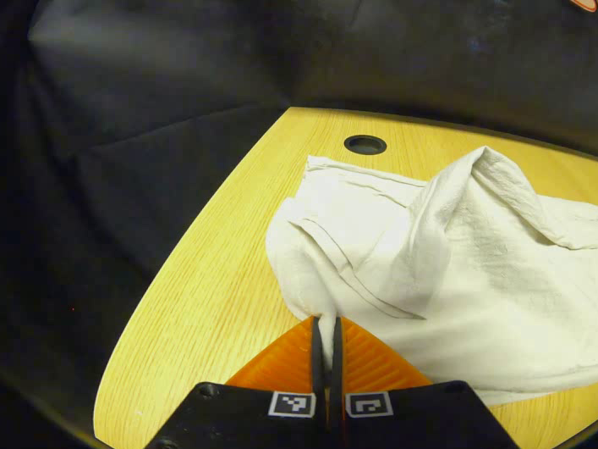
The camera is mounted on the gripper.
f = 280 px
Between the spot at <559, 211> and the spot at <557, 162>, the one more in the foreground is the spot at <559, 211>.
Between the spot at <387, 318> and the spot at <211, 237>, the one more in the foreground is the spot at <387, 318>.
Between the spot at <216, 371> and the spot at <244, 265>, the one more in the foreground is the spot at <216, 371>.
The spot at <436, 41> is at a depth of 247 millimeters.
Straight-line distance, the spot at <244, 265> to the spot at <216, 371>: 86 millimeters.
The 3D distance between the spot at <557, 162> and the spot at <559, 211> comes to 204 millimeters.
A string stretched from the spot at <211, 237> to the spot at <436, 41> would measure 379 millimeters.
